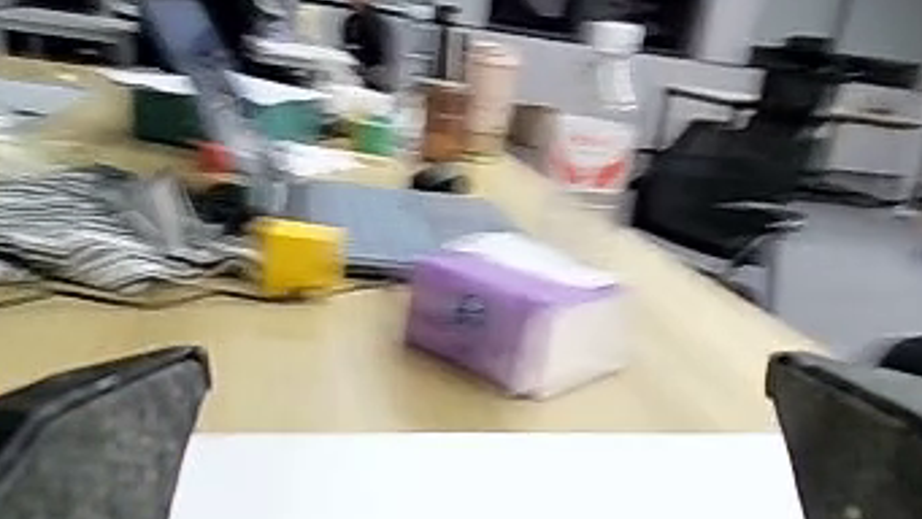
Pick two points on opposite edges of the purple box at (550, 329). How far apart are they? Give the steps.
Physical span: about 15.1 cm
Edge pixels: (416, 268), (625, 363)
Span in the image = sqrt((625 - 416)^2 + (363 - 268)^2) = 230 px
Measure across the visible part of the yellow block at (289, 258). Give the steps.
Physical span: about 5.8 cm
Edge pixels: (260, 258), (344, 258)
Span in the image = 344 - 260 = 84 px
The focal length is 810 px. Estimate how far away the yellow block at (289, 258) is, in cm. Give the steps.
Depth = focal length * physical span / span in the image = 810 * 5.8 / 84 = 55.9 cm
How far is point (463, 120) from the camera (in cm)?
113.9
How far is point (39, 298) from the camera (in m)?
0.493
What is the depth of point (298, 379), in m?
0.451
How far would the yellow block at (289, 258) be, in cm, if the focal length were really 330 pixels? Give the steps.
Depth = focal length * physical span / span in the image = 330 * 5.8 / 84 = 22.8 cm
